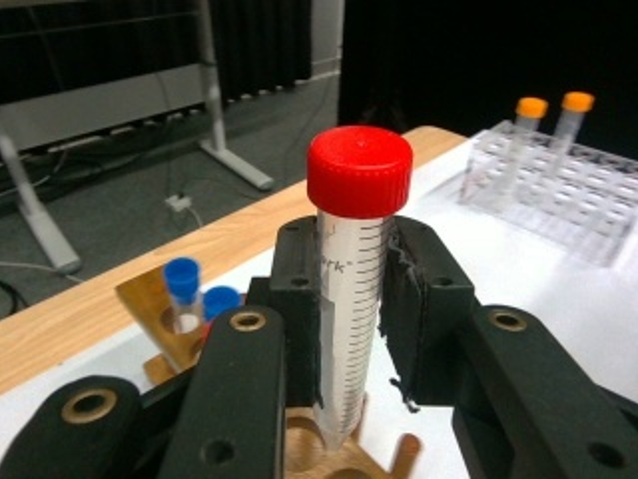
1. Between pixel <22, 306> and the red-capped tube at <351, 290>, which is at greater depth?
pixel <22, 306>
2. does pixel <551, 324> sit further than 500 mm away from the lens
No
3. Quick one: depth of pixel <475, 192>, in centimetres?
46.2
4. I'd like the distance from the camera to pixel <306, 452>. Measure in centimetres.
17.0
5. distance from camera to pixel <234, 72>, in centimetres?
231.4
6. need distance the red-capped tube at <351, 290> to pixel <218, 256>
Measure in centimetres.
35.4
